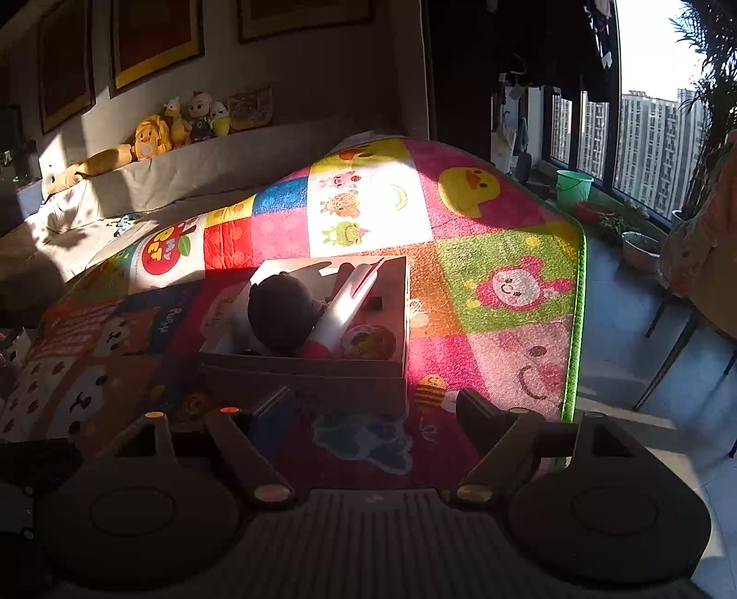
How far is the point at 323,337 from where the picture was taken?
0.325 meters

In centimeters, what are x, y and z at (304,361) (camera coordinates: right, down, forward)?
(-5.9, 4.4, 28.5)

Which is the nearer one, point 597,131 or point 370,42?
point 370,42

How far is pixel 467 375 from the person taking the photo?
0.348 m

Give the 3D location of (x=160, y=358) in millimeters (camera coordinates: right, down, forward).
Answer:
(-289, 66, 397)

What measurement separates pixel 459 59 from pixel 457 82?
101 millimetres

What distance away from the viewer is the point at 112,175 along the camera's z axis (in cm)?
144.5

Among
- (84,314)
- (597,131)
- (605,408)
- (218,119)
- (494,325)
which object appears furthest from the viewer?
(597,131)

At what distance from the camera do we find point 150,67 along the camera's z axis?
1275 millimetres

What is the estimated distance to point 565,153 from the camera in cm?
297.9

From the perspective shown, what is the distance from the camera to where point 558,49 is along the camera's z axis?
4.102ft

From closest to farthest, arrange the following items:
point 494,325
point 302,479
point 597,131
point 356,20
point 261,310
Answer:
point 302,479, point 261,310, point 494,325, point 356,20, point 597,131

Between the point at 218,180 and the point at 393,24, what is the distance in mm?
1074

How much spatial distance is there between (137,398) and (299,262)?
0.283 metres

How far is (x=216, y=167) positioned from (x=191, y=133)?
1.166 ft

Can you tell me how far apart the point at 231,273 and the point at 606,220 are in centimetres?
244.0

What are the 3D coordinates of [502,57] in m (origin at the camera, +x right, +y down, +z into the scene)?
(0.658, -1.288, 1.310)

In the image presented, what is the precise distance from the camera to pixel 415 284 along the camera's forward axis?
488mm

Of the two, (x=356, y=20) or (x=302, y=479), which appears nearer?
(x=302, y=479)

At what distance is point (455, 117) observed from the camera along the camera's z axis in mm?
1140

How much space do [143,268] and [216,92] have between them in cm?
140.4

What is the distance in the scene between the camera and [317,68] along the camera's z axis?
1355mm

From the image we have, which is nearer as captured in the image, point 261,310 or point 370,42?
point 261,310
